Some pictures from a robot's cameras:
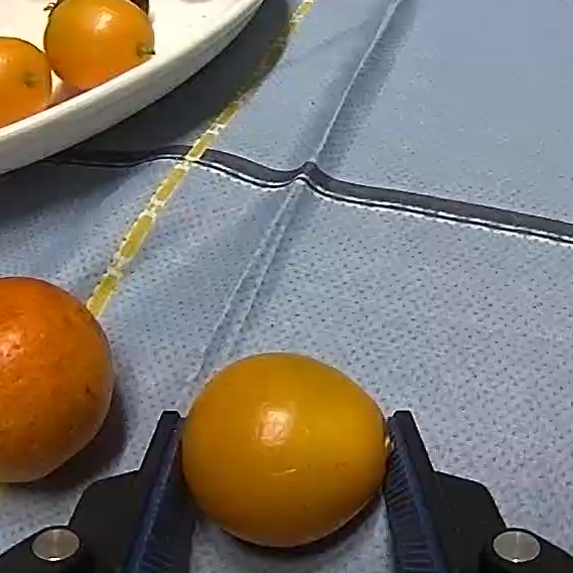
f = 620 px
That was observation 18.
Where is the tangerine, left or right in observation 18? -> left
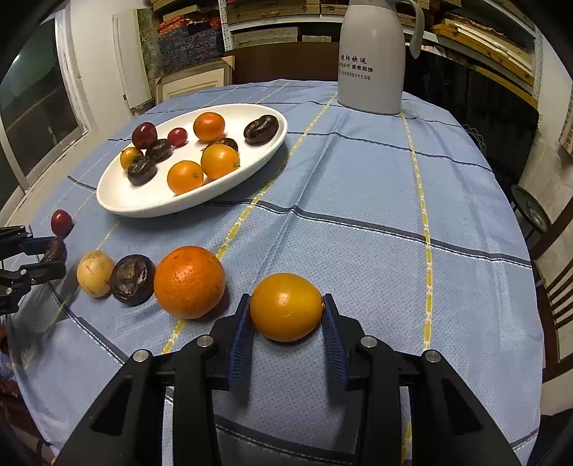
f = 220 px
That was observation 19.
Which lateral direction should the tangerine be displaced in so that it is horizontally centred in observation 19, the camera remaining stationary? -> right
